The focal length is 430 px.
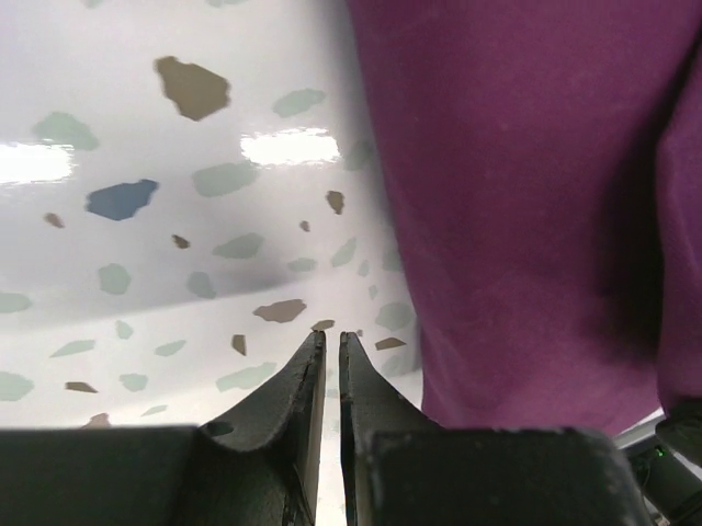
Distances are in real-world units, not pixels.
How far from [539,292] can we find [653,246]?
0.038 metres

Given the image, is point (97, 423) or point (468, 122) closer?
point (468, 122)

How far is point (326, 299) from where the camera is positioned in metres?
0.179

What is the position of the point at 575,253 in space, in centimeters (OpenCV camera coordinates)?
(6.5, -0.4, 12.8)

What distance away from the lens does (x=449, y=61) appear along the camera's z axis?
9.2 centimetres

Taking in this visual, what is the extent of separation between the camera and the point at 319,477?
25.5 centimetres

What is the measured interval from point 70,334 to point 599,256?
172 mm

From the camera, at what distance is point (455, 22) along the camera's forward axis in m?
0.087

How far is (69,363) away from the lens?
146 millimetres

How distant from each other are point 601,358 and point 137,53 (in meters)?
0.183

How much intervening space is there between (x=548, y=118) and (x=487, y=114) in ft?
0.048

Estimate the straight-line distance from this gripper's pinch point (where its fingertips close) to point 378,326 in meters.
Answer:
0.056

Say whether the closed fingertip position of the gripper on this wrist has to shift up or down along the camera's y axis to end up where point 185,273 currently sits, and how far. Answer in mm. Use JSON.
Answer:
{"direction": "up", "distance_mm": 22}

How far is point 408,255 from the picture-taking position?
15.2cm

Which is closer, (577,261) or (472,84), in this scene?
(472,84)

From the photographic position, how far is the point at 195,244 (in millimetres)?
141

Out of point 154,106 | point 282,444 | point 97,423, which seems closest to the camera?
point 282,444

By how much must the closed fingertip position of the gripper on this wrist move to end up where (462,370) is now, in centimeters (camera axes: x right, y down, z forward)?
(4.8, 1.5, 1.4)

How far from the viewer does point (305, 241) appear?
6.23 inches

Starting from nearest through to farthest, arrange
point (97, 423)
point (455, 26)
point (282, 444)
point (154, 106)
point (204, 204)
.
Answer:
point (282, 444) → point (455, 26) → point (154, 106) → point (204, 204) → point (97, 423)

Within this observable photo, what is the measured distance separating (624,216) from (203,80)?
0.408 feet

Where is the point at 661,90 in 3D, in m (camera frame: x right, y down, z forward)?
(0.071, -0.041, 0.099)

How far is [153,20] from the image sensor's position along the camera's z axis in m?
0.104

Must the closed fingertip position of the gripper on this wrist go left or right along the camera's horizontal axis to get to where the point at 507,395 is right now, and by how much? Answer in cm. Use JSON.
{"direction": "right", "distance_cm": 6.5}

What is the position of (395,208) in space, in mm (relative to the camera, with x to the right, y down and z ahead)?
(12, -19, 143)

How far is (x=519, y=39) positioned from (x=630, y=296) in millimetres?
101

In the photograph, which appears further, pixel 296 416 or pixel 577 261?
pixel 577 261
